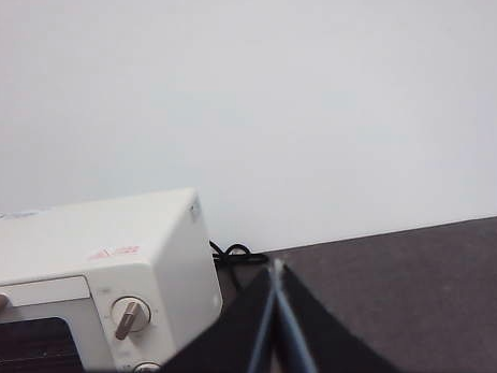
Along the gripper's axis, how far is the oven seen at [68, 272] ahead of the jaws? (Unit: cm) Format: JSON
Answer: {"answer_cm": 27.0}
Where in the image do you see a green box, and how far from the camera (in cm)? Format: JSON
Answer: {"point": null, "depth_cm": null}
